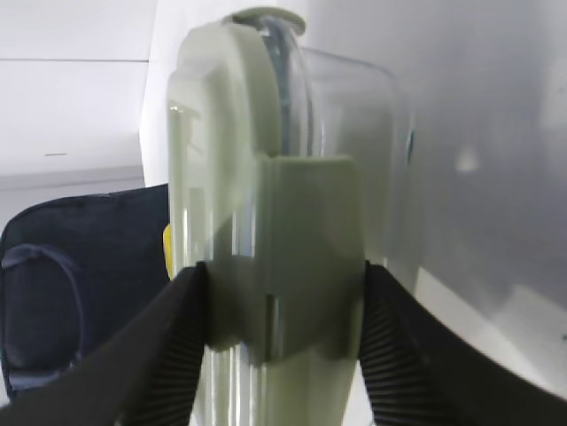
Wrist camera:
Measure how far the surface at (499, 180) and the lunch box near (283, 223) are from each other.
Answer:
around 2.1 inches
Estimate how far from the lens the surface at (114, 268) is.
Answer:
around 16.5 inches
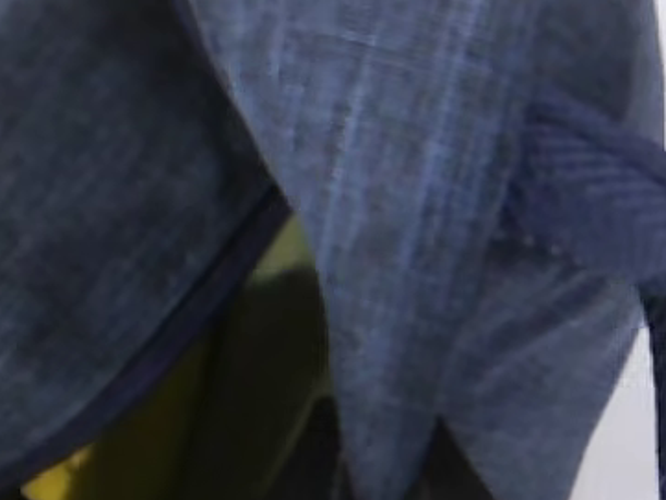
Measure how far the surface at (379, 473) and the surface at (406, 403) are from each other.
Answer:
around 0.3 inches
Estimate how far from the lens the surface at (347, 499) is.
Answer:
around 3.6 inches
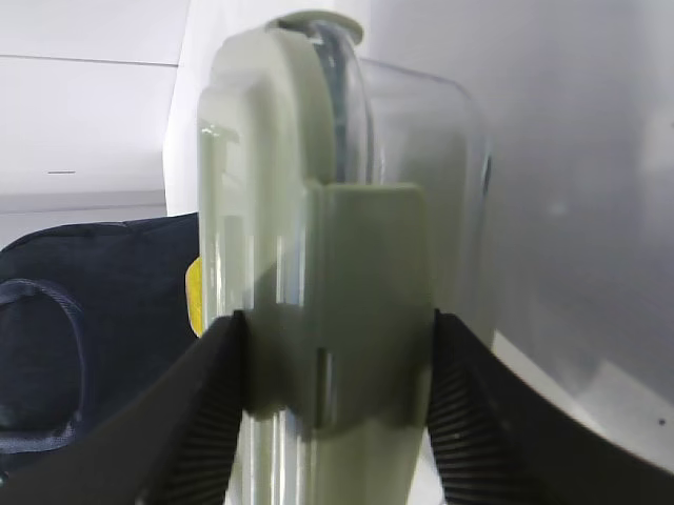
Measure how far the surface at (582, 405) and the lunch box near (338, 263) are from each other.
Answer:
around 2.4 inches
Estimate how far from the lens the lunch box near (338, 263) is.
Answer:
around 3.7 inches
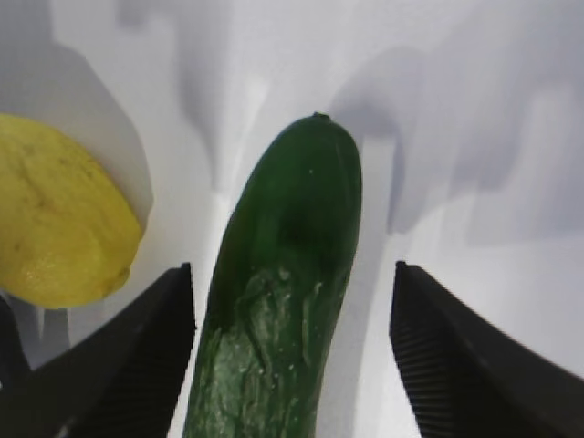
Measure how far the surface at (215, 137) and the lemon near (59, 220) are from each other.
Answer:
around 2.4 inches
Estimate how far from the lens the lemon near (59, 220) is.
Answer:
around 6.0 inches
